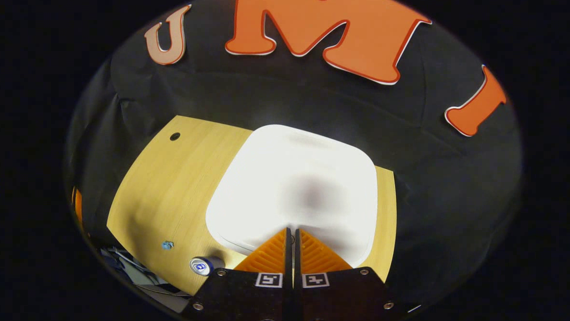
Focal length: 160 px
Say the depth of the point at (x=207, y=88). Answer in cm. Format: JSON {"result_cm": 39.7}
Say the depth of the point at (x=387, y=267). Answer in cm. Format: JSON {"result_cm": 30.2}
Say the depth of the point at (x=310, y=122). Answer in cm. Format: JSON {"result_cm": 43.4}
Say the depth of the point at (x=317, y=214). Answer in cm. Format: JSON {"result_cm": 19.0}
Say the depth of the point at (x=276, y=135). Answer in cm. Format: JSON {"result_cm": 24.6}
